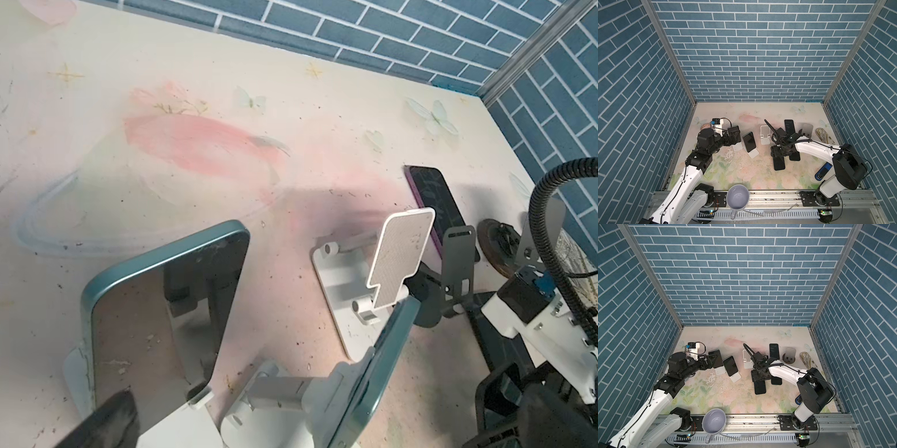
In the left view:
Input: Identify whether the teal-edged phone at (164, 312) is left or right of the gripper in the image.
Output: Left
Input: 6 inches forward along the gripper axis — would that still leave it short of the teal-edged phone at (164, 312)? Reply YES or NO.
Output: NO
